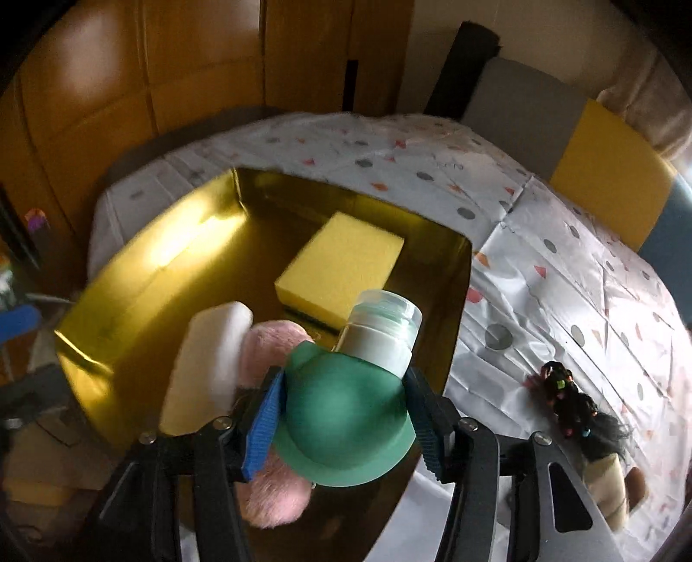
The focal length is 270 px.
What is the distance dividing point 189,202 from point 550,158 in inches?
36.54

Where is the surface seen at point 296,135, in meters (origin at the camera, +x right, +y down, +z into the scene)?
(-0.096, -0.335, 0.454)

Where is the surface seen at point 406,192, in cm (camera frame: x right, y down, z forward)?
(8.7, -15.3, 34.3)

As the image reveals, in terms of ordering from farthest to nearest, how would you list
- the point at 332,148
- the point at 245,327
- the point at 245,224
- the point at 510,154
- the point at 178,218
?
the point at 510,154 → the point at 332,148 → the point at 245,224 → the point at 178,218 → the point at 245,327

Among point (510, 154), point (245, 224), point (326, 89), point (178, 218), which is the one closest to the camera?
point (178, 218)

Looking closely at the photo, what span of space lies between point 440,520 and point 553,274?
341mm

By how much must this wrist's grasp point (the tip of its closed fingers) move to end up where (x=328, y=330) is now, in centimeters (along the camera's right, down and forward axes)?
(-1.3, -1.5, 6.8)

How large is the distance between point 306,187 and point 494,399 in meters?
0.27

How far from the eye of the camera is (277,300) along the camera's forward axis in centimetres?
22.4

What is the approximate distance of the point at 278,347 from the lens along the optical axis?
0.510ft

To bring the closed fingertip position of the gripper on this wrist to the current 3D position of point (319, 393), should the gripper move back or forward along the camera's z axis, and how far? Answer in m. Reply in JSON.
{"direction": "back", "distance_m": 0.030}

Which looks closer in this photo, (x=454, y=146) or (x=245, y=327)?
(x=245, y=327)

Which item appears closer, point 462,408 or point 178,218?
point 462,408

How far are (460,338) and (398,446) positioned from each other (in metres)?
0.14

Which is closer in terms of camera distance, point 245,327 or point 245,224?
point 245,327

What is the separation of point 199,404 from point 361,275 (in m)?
0.14

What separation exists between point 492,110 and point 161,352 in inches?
40.86

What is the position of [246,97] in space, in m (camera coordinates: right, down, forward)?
(-0.327, -0.687, 0.653)

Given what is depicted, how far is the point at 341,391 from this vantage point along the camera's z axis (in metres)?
0.10

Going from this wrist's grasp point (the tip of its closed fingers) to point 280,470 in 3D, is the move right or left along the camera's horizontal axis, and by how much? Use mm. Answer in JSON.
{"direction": "left", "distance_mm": 34}

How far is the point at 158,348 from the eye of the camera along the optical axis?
0.611 ft

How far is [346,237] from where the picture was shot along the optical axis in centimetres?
22.2

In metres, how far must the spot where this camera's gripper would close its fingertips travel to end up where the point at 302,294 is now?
0.08

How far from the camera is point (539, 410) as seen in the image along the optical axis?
177 millimetres

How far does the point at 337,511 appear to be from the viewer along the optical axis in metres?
0.13

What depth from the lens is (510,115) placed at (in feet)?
1.90

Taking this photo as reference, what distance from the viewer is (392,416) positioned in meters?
0.10
